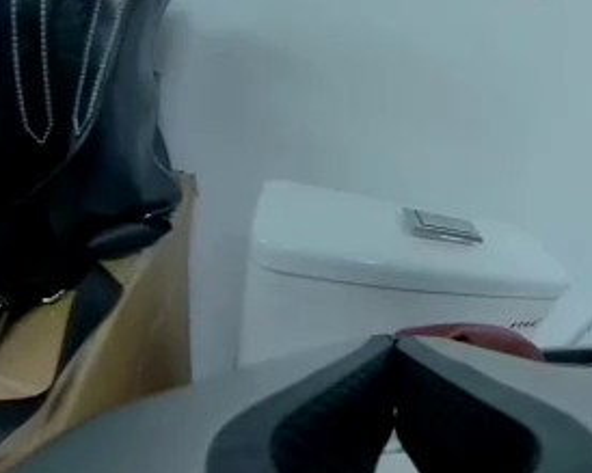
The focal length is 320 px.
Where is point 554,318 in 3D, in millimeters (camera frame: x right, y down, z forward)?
(597, 225, 622)

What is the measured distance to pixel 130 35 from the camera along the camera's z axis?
0.241m

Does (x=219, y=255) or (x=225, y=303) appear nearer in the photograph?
(x=219, y=255)

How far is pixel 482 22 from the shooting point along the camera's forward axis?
31.8 centimetres

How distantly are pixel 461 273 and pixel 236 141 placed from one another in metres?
0.318

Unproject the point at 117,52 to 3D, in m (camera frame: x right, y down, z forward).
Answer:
(-0.142, -0.130, 0.222)

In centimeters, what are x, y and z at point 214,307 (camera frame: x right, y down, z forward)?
(-14.0, 12.2, 58.2)

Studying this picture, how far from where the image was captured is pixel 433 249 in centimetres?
28.8

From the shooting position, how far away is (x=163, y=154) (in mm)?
362

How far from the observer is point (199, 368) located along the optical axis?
677 millimetres

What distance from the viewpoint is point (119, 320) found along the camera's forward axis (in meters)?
0.266

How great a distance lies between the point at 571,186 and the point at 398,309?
440 mm

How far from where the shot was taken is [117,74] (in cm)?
24.4

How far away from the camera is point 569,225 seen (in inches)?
18.89

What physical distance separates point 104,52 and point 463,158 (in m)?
0.440

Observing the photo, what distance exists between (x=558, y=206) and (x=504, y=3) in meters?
0.372

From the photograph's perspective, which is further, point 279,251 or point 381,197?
point 381,197

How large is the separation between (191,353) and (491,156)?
649 mm

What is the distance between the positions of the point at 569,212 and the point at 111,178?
0.688 metres

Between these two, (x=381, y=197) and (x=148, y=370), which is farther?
(x=381, y=197)

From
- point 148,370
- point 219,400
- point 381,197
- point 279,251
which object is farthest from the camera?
point 381,197

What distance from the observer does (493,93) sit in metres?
0.367

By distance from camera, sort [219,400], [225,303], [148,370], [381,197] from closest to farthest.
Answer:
[219,400], [148,370], [381,197], [225,303]
